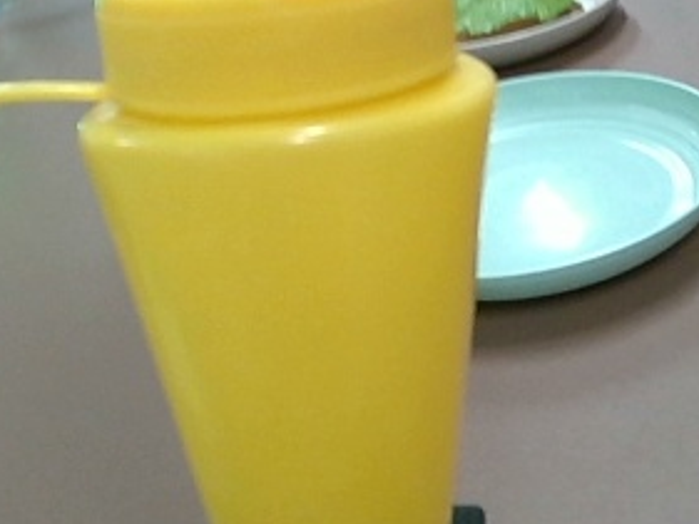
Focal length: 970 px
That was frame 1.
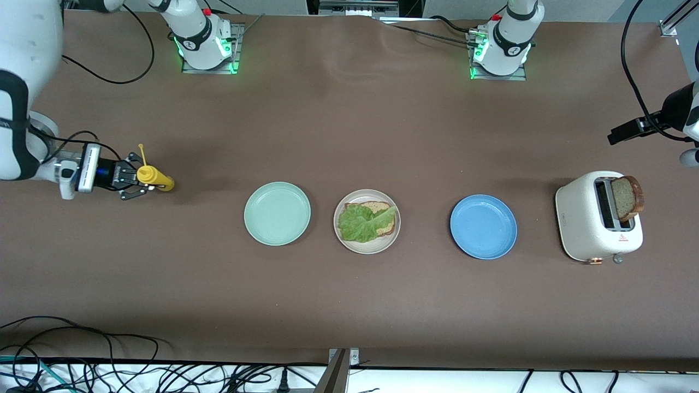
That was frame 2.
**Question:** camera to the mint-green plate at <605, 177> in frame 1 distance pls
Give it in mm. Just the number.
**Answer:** 456

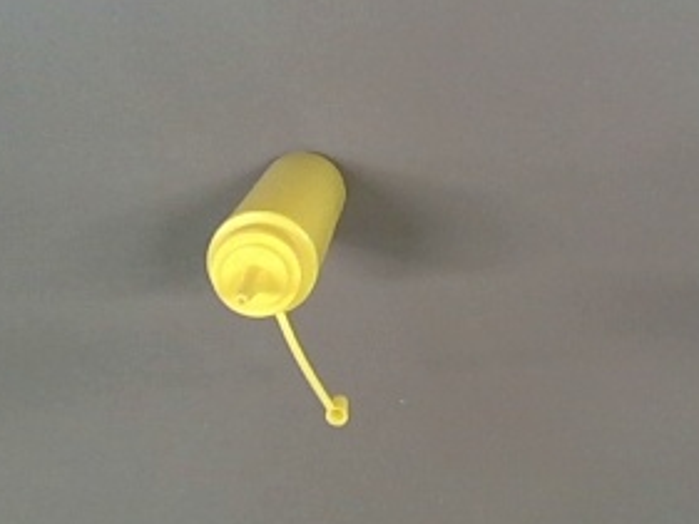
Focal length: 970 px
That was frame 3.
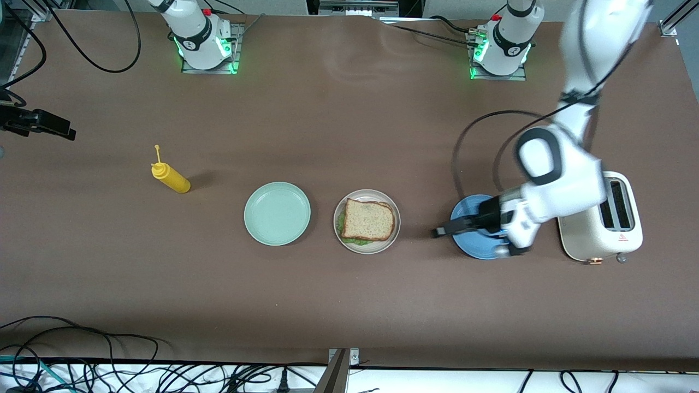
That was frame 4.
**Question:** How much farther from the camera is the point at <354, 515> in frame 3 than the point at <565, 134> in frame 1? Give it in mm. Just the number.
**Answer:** 116

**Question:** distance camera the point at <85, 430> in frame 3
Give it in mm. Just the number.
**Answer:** 614

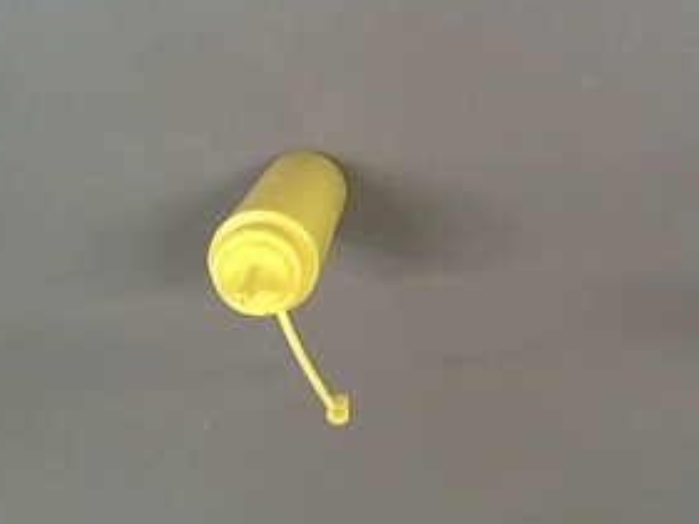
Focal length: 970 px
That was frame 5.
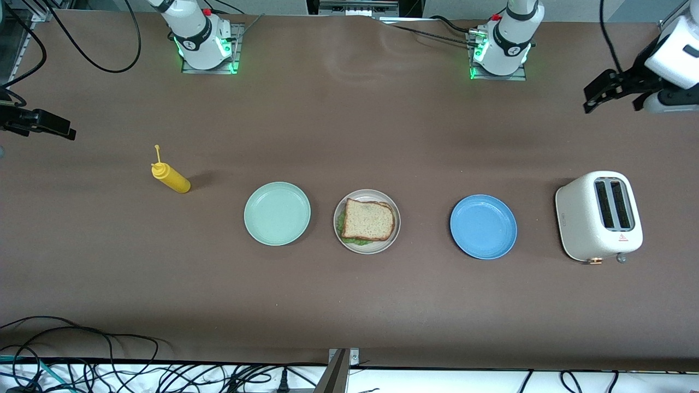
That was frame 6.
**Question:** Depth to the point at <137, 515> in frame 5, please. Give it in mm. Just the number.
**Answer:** 630

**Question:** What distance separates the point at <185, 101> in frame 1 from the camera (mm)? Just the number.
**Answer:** 87

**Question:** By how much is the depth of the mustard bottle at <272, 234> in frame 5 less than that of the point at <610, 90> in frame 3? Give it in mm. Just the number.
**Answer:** 104

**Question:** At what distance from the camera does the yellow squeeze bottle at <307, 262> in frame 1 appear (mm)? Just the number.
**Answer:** 90

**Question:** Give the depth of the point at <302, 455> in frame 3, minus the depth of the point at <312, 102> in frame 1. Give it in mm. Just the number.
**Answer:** 519

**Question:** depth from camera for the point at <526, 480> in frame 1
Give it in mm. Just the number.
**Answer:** 316

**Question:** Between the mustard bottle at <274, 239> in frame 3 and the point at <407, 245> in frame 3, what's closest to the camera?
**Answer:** mustard bottle at <274, 239> in frame 3

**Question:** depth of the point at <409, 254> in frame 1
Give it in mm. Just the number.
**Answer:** 93

